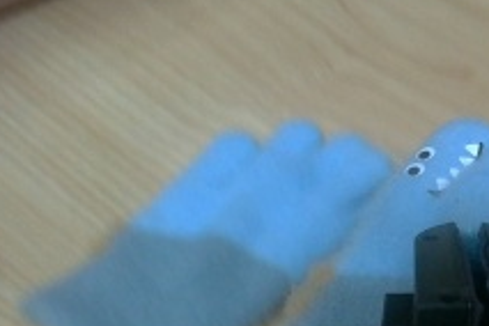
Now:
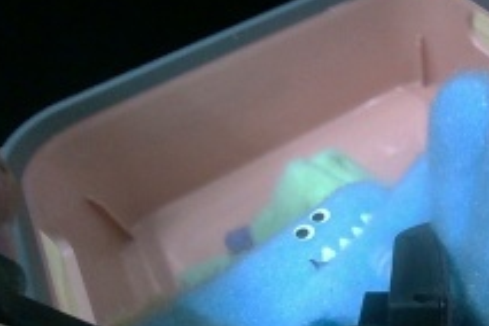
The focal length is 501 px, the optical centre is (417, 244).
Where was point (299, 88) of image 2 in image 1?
out of view
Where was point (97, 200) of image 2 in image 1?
out of view
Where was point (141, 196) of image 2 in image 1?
out of view
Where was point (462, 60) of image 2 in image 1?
out of view
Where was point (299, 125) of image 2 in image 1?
out of view
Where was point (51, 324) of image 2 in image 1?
on the gripper
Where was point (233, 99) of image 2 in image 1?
out of view
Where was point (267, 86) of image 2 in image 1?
out of view
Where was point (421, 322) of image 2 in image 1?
on the gripper
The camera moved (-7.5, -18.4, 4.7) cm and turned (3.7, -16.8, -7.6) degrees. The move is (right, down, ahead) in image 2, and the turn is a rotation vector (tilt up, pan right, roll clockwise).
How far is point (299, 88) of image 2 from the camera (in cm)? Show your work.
Same point in image 1: out of view, so can't triangulate
Estimated depth ≈ 32.6 cm
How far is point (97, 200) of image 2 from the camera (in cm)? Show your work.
Same point in image 1: out of view, so can't triangulate
Estimated depth ≈ 28.8 cm
